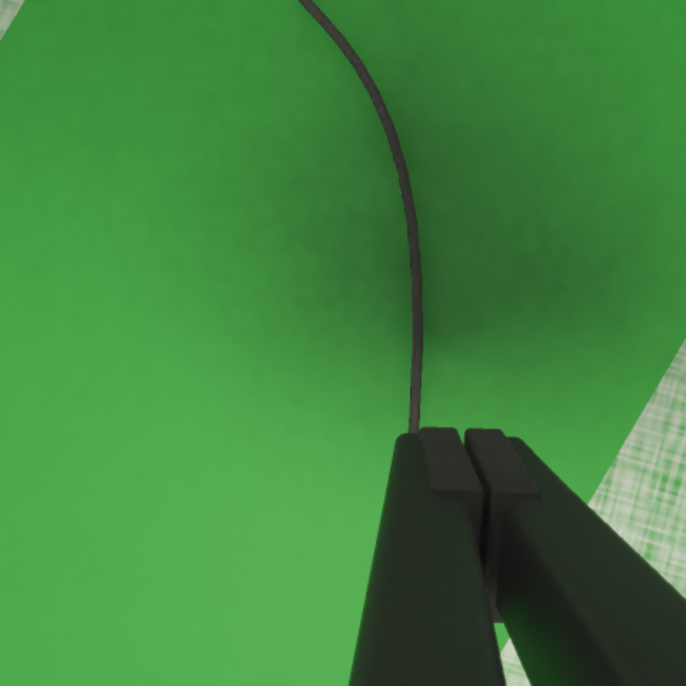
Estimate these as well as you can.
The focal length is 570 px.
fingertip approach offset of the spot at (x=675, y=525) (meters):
0.071
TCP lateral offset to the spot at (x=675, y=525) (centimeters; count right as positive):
+8.1
